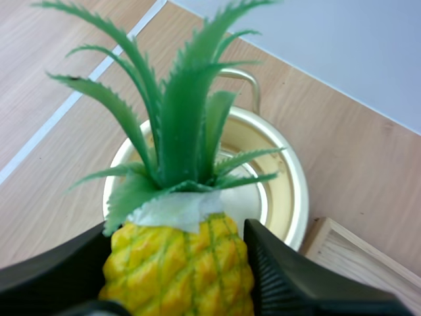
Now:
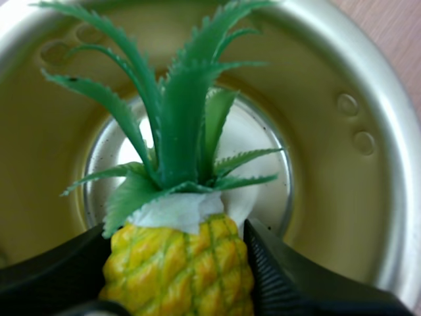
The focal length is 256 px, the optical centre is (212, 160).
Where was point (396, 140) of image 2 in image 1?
[286, 162]
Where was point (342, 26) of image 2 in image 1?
[261, 123]
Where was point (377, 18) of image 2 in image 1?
[301, 113]
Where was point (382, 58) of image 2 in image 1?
[277, 133]
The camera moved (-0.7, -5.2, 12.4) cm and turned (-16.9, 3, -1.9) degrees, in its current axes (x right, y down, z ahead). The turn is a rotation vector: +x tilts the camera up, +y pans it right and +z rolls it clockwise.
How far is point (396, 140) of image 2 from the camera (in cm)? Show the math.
Match in image 1: (286, 162)
Lens distortion: small
With the camera's turn undone = (286, 162) rotated by (16.9, -3, 1.9) degrees = (275, 87)
Disparity in x = 275 - 396 = -121 px
Pixels from centre = 275 - 212 = 63 px
Depth = (focal length · move right - pixels from centre · move ahead) / disparity = (256 · (-0.7) - 63 · 12.4) / (-121) = (-179.2 - 781.2) / (-121) = -960.4 / (-121) = 7.9 cm
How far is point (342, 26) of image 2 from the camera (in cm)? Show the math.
Match in image 1: (261, 123)
Lens distortion: small
With the camera's turn undone = (261, 123) rotated by (16.9, -3, 1.9) degrees = (254, 42)
Disparity in x = 254 - 342 = -88 px
Pixels from centre = 254 - 212 = 42 px
Depth = (focal length · move right - pixels from centre · move ahead) / disparity = (256 · (-0.7) - 42 · 12.4) / (-88) = (-179.2 - 520.8) / (-88) = -700 / (-88) = 8.0 cm
